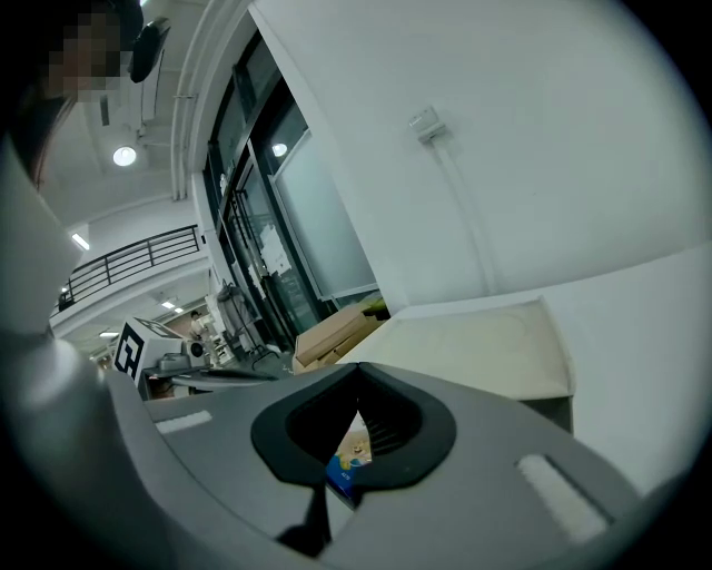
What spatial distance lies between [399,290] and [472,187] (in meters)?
0.392

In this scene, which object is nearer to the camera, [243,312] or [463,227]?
[463,227]

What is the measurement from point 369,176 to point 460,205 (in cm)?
30.3

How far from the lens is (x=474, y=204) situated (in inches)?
14.74

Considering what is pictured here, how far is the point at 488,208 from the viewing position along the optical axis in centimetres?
35.6

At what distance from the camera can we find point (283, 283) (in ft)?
5.842

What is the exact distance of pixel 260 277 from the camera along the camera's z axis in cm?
192.4

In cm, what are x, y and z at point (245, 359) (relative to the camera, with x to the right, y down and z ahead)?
(-231.3, 161.7, 293.1)

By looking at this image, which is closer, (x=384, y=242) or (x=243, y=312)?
(x=384, y=242)

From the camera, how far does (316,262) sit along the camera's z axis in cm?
137.3

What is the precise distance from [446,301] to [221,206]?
10.760 ft

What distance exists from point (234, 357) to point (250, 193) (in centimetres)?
340.8

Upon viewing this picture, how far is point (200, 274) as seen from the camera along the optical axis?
3421 mm

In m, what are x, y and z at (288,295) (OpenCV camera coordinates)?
(-0.762, 0.162, 1.797)

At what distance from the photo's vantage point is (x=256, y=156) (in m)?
1.287

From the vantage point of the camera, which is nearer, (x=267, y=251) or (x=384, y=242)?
(x=384, y=242)

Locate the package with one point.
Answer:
[349,459]

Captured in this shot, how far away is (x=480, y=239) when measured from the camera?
39.6cm
